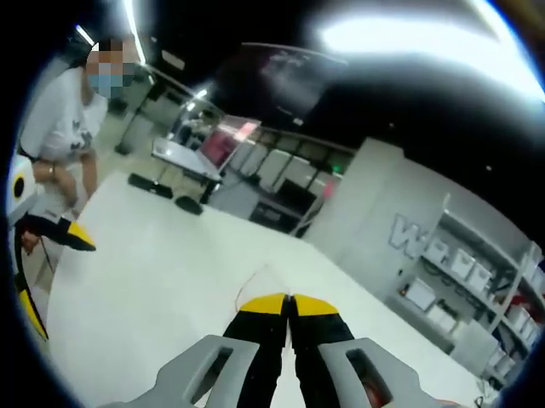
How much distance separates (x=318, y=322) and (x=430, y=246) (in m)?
2.560

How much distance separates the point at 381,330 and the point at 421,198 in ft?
7.582

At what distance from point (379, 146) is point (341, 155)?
35.12 inches

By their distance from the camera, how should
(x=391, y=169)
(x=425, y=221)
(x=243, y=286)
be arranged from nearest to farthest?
(x=243, y=286) → (x=425, y=221) → (x=391, y=169)

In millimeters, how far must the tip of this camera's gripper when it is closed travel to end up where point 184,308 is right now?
202

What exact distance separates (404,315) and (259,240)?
6.762ft

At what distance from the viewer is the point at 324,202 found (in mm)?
3027

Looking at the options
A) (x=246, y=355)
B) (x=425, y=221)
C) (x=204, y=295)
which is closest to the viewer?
(x=246, y=355)

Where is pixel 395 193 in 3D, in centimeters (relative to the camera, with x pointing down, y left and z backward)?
(-25.9, -167.3, -230.4)

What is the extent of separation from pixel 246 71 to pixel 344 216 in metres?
2.495

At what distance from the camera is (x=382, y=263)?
210.7cm

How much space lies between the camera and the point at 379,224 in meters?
2.323

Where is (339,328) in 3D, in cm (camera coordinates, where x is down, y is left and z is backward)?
(5.4, -2.6, -6.7)

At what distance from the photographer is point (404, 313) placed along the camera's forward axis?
1.510 metres

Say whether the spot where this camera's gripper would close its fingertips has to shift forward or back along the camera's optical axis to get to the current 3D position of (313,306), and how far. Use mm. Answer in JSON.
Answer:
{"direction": "back", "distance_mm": 40}

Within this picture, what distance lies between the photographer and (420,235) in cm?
189.1

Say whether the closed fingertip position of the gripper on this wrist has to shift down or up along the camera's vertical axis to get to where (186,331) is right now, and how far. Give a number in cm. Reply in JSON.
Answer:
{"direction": "down", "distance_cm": 10.9}

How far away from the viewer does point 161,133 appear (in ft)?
9.764

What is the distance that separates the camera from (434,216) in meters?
1.823

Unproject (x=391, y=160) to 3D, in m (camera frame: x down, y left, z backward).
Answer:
(-0.825, -1.764, -2.478)

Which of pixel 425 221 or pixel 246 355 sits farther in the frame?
pixel 425 221

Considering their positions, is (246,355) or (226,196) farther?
(226,196)

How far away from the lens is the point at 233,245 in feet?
1.713

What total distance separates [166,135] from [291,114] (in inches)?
152.40

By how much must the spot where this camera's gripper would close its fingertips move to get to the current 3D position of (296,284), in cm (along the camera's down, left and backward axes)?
(17.2, -3.2, -39.6)

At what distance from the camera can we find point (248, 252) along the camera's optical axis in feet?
1.756
